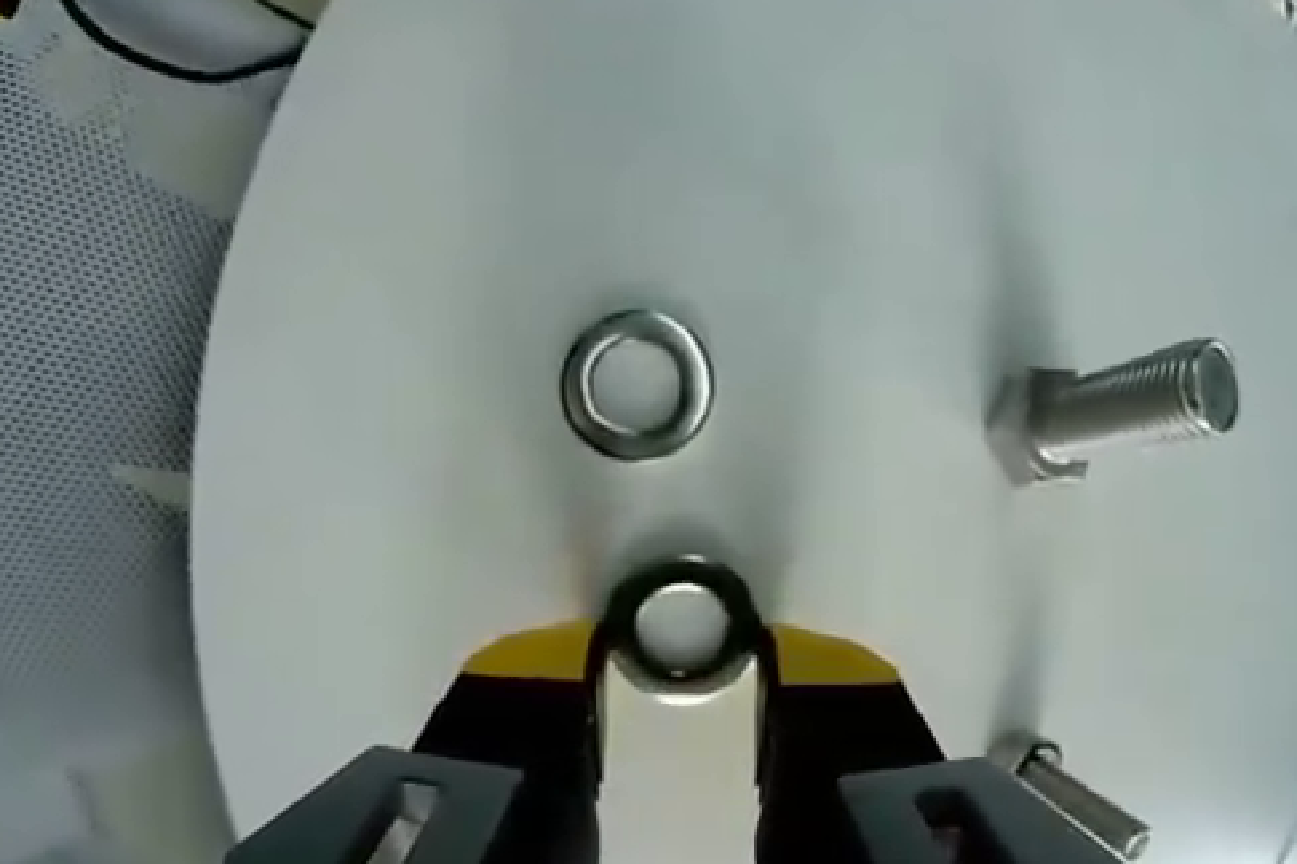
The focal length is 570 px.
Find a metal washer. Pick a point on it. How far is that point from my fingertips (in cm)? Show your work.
Where the fingertips would meet: at (679, 639), depth ≈ 12.5 cm
Metal washer: at (653, 330), depth ≈ 13.4 cm
Ahead = object depth − fingertip depth = 13.4 − 12.5 = 0.9 cm
Right of the fingertips ≈ -0.6 cm
Down from the fingertips ≈ -7.4 cm
Straight-line distance = √(ahead² + right² + down²) = √(0.9² + (-0.6)² + (-7.4)²) = 7.5 cm
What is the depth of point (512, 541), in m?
0.126
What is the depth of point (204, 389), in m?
0.134
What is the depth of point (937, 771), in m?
0.055
